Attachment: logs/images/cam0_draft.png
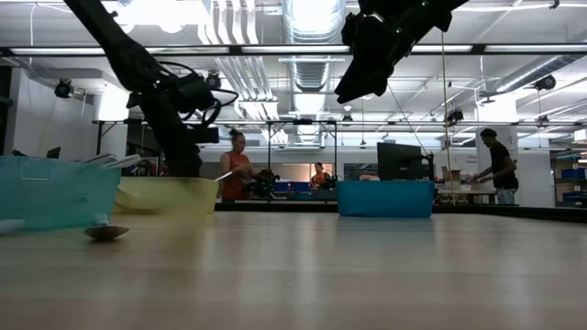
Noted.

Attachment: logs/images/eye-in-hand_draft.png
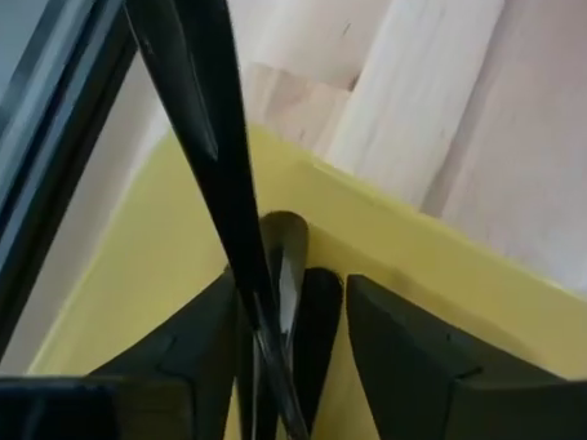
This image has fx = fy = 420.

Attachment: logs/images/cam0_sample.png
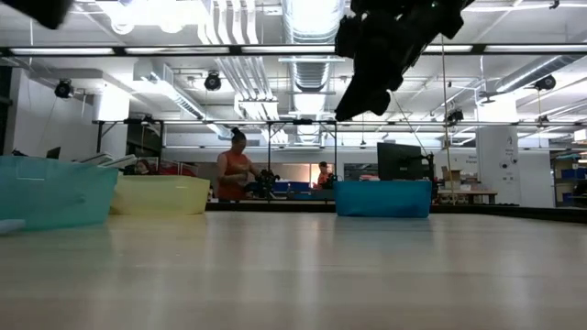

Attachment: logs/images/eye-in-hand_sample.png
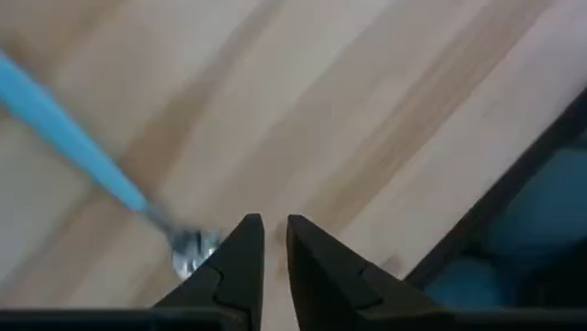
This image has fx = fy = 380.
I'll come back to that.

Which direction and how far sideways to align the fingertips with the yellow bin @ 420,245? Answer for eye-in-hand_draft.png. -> right 4.4 centimetres
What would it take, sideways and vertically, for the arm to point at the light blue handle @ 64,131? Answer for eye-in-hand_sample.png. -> left 8.8 centimetres; up 1.2 centimetres
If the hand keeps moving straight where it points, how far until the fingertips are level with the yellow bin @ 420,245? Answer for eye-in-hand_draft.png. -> 3.1 centimetres
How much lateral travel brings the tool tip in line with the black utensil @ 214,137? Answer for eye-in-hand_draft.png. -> left 1.6 centimetres
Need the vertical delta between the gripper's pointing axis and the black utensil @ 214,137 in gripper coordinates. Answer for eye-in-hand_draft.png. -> up 4.6 centimetres
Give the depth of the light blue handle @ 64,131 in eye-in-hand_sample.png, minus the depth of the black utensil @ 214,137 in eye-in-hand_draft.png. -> 10.6 centimetres
